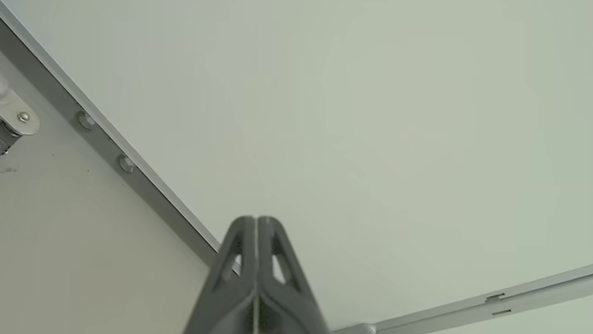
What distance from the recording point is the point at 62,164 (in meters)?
0.625

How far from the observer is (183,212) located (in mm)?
743

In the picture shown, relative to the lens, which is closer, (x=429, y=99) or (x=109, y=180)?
(x=429, y=99)

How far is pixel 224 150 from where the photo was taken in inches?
26.24

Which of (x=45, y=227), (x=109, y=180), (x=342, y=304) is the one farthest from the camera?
(x=342, y=304)

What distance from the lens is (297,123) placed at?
2.089 feet

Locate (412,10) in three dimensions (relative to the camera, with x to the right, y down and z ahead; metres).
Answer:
(0.140, -0.189, 0.546)

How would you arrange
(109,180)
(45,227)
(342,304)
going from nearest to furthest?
(45,227), (109,180), (342,304)

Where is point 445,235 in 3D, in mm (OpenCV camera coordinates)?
(255, 118, 746)

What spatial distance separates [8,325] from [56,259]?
0.115 metres

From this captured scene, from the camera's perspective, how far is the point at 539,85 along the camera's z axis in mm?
590

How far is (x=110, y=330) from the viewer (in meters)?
0.574

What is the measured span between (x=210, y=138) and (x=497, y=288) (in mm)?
601

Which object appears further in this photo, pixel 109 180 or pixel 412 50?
pixel 109 180

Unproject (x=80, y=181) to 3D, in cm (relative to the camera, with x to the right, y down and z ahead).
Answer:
(-35.0, 2.1, 64.3)

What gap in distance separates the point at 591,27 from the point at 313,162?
1.248 ft

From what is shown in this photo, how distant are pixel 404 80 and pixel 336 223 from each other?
0.268 meters

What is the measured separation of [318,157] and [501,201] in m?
0.299

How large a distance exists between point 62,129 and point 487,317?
877 millimetres

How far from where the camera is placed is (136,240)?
0.699 metres

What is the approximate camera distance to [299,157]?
66.9 cm

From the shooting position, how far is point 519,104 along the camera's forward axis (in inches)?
23.88

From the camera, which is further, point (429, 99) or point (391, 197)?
point (391, 197)
